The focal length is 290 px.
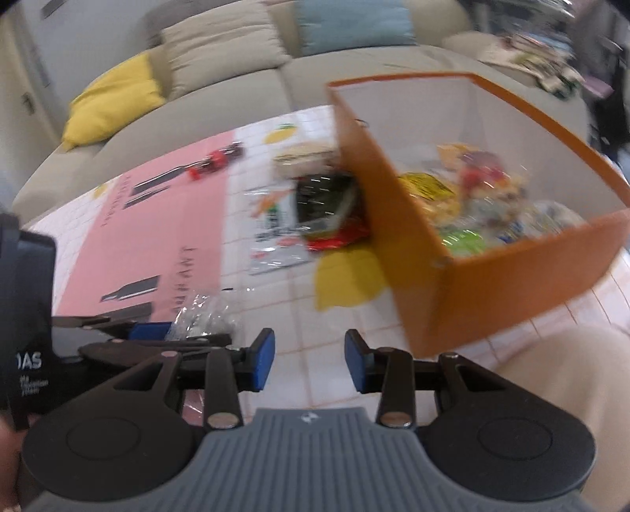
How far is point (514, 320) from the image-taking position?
0.188m

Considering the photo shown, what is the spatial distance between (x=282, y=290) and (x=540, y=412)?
234 millimetres

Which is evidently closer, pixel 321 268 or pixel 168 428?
pixel 168 428

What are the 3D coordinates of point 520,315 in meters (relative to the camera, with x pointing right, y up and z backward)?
(0.160, -0.038, -0.182)

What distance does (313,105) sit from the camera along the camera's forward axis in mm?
575

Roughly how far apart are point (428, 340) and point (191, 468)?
0.536 ft

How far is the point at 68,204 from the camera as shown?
549 millimetres

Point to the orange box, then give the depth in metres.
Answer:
(398, 220), 0.174 metres

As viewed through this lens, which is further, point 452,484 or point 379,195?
point 379,195

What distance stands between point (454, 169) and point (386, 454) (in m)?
0.294

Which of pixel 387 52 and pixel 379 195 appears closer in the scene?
pixel 379 195

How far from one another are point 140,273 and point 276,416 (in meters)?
0.333

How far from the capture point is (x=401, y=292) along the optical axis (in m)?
0.208

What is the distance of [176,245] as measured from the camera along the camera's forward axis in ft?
1.112

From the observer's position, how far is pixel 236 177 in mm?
409

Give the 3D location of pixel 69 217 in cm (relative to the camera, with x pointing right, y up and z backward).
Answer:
(-55.1, 11.0, -49.4)

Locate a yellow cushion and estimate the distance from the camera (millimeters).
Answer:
(114, 102), 782 millimeters

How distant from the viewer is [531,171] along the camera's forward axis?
0.256 meters

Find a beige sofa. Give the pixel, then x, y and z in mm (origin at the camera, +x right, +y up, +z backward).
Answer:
(236, 91), at (-215, 496, -711)

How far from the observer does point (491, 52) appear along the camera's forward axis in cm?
71.1
